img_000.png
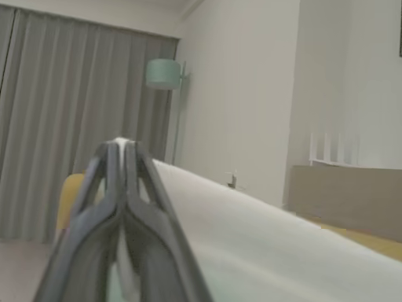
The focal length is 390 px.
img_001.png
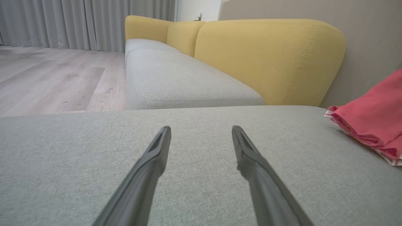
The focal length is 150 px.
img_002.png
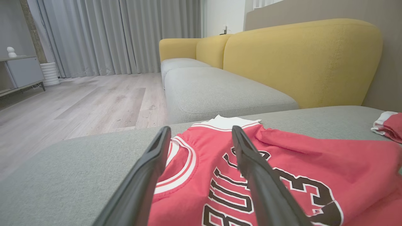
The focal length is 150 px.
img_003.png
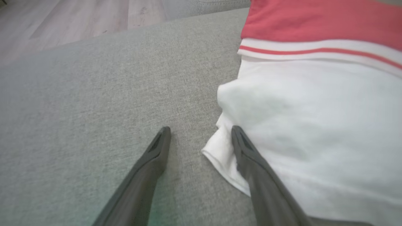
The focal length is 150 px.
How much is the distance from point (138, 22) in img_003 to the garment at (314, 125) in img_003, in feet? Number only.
4.0
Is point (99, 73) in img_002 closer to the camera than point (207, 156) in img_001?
No.
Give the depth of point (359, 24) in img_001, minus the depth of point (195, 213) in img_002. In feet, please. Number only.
1.5
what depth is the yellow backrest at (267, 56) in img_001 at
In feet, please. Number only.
2.4
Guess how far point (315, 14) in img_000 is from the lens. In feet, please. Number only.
6.2
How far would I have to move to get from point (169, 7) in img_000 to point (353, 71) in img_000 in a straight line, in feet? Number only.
7.1
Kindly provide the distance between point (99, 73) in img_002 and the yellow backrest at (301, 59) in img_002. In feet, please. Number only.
11.9
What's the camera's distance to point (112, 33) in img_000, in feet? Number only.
11.3
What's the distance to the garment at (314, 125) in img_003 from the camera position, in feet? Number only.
0.2
